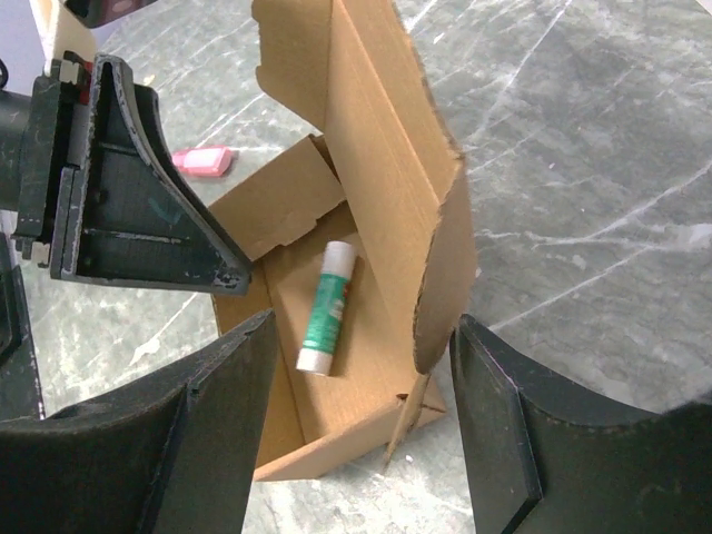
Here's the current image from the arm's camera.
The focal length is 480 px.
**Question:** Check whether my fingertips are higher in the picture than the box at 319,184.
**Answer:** no

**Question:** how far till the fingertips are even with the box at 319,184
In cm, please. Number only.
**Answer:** 16.6

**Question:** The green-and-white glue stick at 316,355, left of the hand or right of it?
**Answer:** left

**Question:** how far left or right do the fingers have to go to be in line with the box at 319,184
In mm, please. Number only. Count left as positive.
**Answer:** 37

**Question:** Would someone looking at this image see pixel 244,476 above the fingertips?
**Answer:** no

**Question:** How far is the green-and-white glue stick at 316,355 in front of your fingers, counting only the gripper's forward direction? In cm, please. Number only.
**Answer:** 6.0

